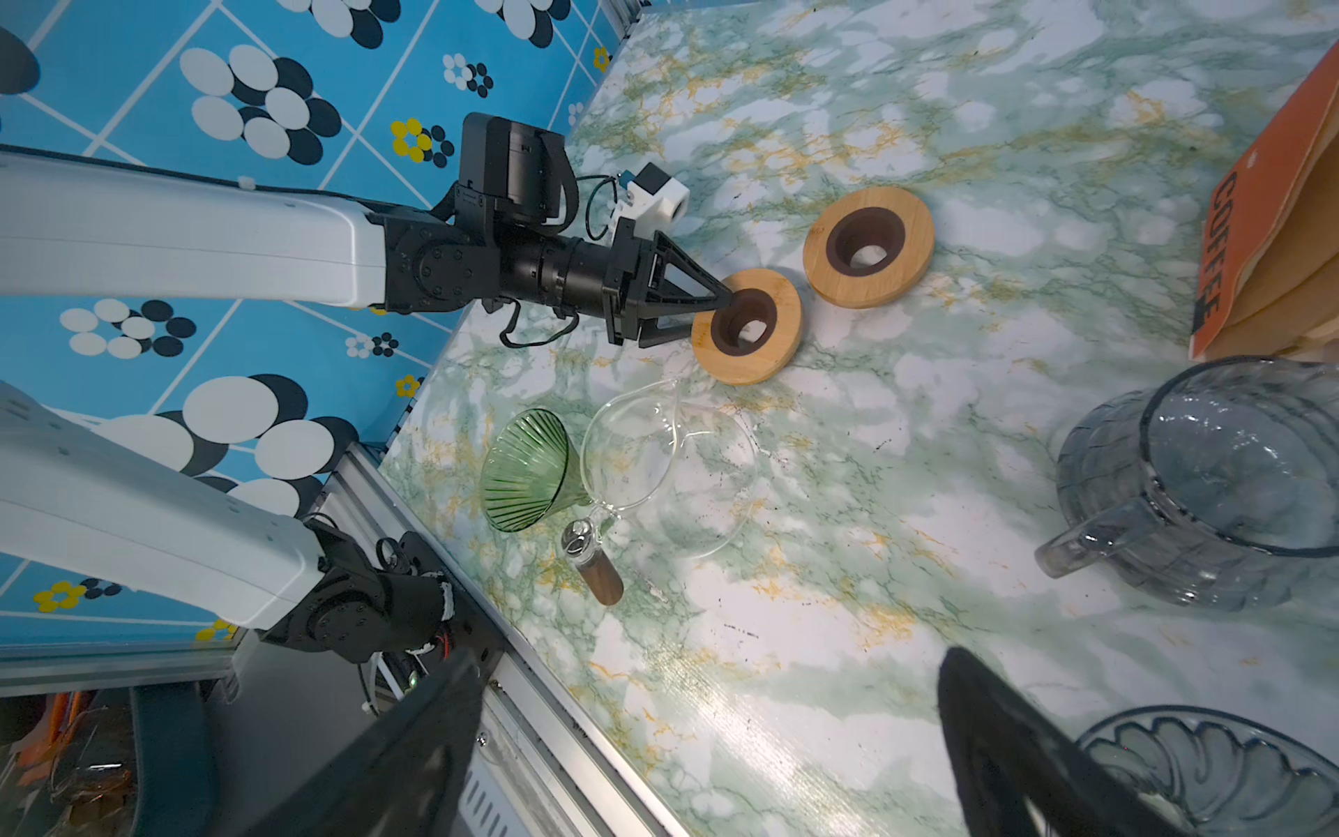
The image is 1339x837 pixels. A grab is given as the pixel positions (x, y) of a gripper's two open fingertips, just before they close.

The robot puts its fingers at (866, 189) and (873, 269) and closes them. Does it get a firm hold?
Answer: Yes

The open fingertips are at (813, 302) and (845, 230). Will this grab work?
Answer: No

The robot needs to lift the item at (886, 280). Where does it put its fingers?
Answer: [[869, 258], [948, 232]]

